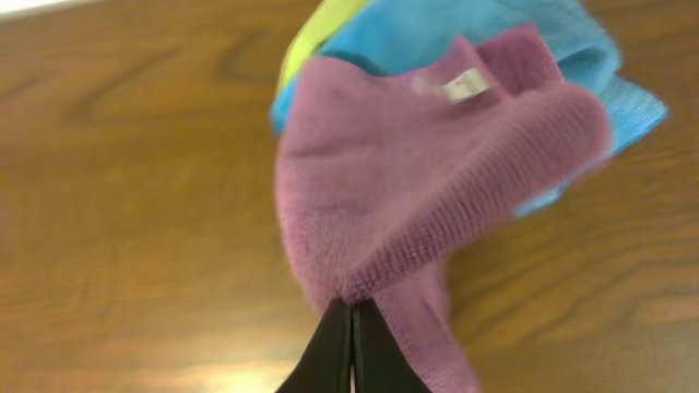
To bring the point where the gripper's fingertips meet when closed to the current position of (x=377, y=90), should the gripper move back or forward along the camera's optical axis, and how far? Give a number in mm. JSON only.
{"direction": "forward", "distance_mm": 142}

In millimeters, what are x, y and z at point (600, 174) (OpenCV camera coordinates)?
(196, -16, 271)

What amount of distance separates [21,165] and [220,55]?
19.6 centimetres

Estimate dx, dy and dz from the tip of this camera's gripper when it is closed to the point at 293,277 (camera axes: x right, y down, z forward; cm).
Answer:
(-4.2, 3.0, 18.4)

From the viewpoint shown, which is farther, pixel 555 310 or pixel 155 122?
pixel 155 122

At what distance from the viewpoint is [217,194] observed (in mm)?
289

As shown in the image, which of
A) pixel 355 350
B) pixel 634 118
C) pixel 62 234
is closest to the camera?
pixel 355 350

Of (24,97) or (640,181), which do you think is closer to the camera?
(640,181)

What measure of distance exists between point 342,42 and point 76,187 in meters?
0.252

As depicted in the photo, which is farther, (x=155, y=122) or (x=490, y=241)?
(x=155, y=122)

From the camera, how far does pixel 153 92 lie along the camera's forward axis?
0.301m

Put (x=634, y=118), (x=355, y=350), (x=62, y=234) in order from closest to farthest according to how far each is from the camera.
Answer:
(x=355, y=350) → (x=634, y=118) → (x=62, y=234)

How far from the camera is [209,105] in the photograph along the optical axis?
296 millimetres

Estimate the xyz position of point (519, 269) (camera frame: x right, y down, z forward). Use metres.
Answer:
(0.132, 0.056, 0.269)

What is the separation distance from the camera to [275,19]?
300mm

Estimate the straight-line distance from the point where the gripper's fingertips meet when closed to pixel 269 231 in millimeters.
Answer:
198

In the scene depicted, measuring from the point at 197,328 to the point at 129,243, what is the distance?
0.293 ft

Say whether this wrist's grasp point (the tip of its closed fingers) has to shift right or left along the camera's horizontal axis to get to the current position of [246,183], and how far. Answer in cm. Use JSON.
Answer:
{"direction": "left", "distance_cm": 8.1}

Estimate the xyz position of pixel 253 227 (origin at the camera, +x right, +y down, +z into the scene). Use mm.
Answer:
(-74, 26, 284)

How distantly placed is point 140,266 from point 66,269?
0.212 ft

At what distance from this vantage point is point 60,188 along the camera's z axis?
298 millimetres

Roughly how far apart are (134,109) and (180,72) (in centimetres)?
5.0

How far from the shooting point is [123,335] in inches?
11.13

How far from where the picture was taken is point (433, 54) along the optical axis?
238mm

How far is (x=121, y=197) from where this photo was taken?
294 mm

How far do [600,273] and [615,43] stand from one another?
183mm

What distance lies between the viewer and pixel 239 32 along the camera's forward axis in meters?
0.301
